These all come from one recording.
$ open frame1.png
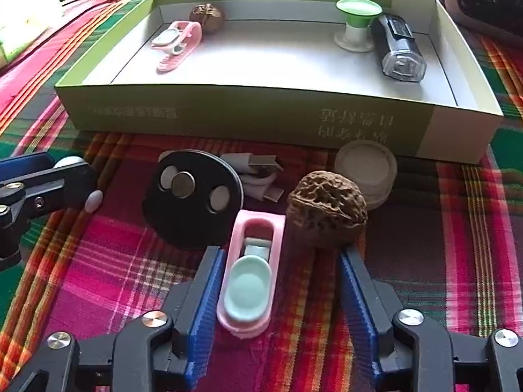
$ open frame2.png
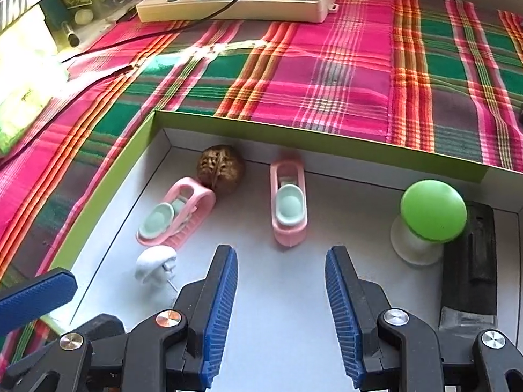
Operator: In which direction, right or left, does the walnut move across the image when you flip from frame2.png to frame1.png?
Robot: Right
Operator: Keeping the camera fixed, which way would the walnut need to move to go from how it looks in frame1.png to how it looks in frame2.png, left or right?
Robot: Left
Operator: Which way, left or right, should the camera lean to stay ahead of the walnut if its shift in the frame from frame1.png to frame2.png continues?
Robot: Left
